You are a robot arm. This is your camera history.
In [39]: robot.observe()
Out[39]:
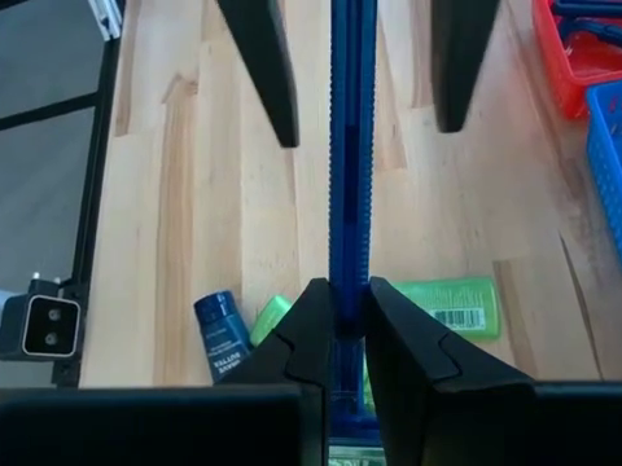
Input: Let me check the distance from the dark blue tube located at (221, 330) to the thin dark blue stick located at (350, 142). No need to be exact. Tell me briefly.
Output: Just about 222 mm.
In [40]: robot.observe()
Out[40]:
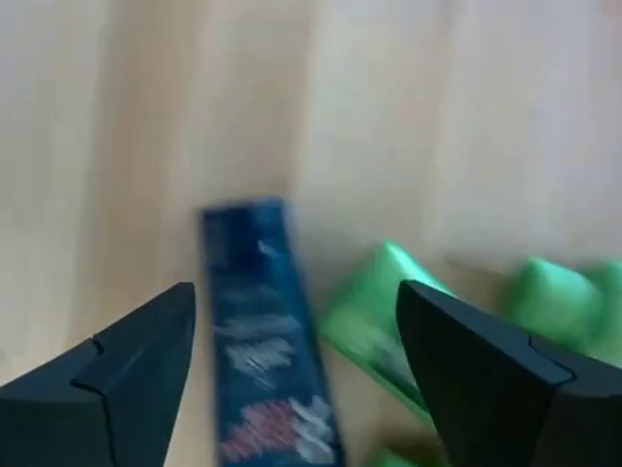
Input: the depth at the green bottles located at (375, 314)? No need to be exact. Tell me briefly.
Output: Roughly 129 mm from the viewpoint.
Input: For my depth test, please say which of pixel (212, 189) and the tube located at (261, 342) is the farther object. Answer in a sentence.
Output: Pixel (212, 189) is more distant.
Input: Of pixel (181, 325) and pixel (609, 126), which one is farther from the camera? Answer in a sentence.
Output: Pixel (609, 126) sits farther back.
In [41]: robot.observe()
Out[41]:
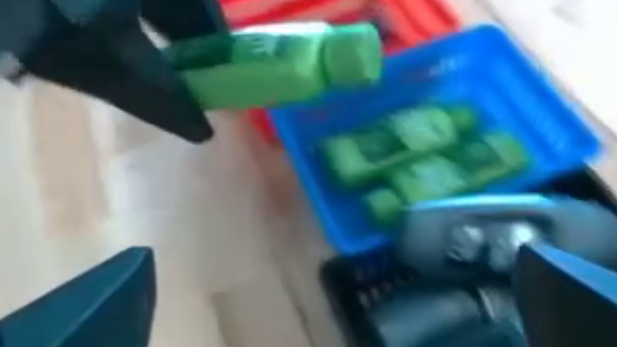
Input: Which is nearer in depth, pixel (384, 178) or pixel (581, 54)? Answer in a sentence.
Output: It's pixel (384, 178).
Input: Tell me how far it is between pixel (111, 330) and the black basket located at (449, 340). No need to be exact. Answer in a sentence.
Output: They're about 230 mm apart.
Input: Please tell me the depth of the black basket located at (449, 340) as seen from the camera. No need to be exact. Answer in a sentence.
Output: It's roughly 288 mm from the lens.
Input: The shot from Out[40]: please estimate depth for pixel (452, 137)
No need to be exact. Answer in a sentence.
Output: I'd say 157 mm.
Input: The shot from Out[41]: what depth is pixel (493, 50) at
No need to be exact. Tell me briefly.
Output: Depth: 392 mm.
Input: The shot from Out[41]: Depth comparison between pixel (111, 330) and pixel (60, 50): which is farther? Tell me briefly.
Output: Farther: pixel (60, 50)
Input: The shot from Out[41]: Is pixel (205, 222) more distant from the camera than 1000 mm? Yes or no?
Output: No.
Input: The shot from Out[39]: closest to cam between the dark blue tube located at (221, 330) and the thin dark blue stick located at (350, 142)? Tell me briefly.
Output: The thin dark blue stick, it seems.
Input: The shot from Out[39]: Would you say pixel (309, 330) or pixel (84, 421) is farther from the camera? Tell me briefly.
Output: Pixel (309, 330), by depth.
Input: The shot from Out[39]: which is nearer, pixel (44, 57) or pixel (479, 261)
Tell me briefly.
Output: Closer: pixel (479, 261)
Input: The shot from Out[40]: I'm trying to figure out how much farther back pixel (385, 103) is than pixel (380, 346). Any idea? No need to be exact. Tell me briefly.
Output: Approximately 26 mm.
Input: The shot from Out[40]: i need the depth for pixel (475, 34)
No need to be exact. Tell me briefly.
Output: 158 mm from the camera.
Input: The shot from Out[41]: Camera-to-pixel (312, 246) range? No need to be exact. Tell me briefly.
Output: Roughly 377 mm from the viewpoint.
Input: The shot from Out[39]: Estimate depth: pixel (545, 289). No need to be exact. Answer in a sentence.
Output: It's about 260 mm away.
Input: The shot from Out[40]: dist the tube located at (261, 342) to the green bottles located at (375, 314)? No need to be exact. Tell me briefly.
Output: Best guess: 36 mm.
